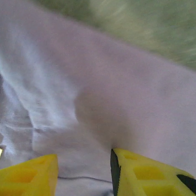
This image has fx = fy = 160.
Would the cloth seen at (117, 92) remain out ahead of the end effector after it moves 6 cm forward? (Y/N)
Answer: N
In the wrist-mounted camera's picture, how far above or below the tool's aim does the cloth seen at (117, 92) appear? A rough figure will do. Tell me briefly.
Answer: Approximately 3 cm up.
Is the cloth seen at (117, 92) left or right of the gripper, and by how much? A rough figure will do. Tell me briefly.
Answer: About 2 cm to the right, I think.
